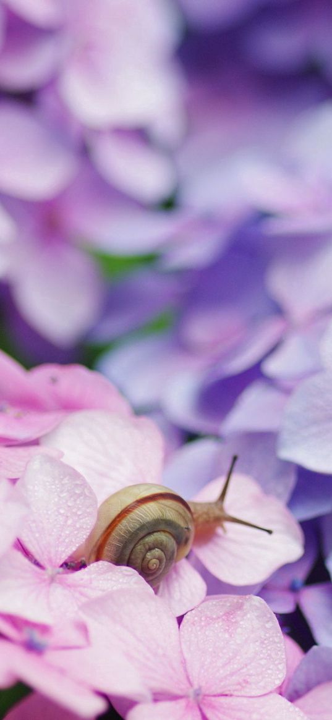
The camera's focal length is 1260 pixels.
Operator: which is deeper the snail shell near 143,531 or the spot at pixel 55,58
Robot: the spot at pixel 55,58
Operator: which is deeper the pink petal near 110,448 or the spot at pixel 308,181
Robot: the spot at pixel 308,181
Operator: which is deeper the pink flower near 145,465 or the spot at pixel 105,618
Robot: the pink flower near 145,465
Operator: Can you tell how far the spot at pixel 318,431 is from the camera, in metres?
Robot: approximately 0.204 m
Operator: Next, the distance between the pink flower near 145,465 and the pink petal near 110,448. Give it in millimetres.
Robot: approximately 6 mm
